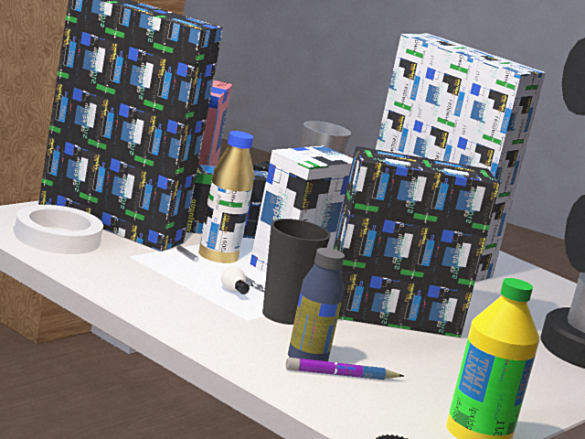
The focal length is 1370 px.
ok so the bottle located at [495, 367] and the box located at [412, 240], which one is further away from the camera in this shot
Answer: box
how far past the marker located at [339, 369] is pixel [345, 92], depth-wise
(in m) Number only.
Answer: 3.72
Checking: how far is the cup located at [290, 265] from my camera right now? (in m) Number only.
Answer: 1.54
I want to know how far the marker located at [339, 369] is from the box located at [412, 240]. (in m) Number only.
Answer: 0.21
